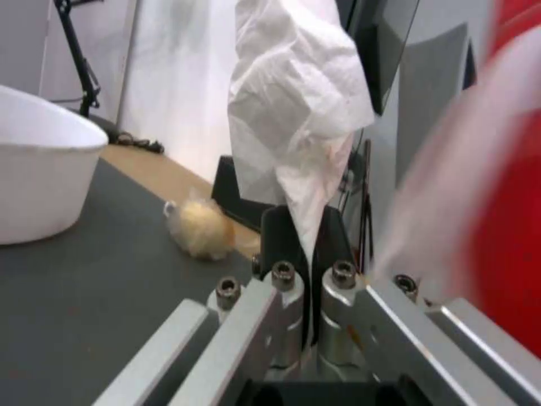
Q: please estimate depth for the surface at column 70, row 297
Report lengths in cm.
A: Somewhere near 26.2 centimetres.
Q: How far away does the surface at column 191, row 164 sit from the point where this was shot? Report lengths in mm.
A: The depth is 854 millimetres.
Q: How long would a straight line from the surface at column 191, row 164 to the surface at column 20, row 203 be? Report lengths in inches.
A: My estimate is 23.2 inches.
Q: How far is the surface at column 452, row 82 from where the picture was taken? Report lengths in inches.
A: The camera is 50.7 inches from the surface at column 452, row 82.
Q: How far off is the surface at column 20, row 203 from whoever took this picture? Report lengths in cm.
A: Estimated at 27.1 centimetres.
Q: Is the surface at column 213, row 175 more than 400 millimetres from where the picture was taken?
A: Yep.
